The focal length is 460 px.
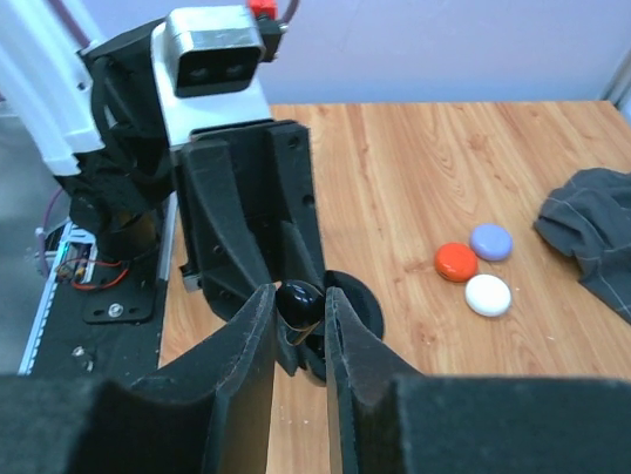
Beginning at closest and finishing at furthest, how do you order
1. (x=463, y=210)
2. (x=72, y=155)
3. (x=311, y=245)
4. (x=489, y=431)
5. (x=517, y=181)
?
(x=489, y=431) → (x=311, y=245) → (x=72, y=155) → (x=463, y=210) → (x=517, y=181)

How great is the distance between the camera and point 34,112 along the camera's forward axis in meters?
0.360

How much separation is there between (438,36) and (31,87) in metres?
0.567

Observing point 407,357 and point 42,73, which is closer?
point 42,73

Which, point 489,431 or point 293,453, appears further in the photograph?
point 293,453

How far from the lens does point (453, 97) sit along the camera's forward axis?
78.4 cm

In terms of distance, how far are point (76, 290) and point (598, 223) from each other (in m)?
0.584

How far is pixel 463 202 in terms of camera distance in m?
0.606

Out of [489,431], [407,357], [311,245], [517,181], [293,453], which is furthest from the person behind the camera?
[517,181]

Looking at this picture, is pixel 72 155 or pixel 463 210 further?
pixel 463 210

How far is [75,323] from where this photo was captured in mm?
465

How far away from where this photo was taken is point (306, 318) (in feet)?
0.453

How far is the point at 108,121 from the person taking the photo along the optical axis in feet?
1.042

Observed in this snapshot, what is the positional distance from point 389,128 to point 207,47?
0.526 m

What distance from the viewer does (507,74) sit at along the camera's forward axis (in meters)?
0.755

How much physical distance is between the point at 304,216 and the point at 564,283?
1.373 ft

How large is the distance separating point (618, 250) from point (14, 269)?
66.9 cm

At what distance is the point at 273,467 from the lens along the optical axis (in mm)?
393

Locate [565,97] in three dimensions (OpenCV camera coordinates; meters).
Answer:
(0.449, -0.249, 0.805)

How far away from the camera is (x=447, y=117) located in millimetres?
722

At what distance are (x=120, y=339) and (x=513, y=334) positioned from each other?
40.9 cm

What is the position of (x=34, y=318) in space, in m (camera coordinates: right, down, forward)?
(-0.289, 0.084, 0.468)

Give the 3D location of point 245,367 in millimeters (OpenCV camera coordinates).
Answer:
(-13, 24, 83)
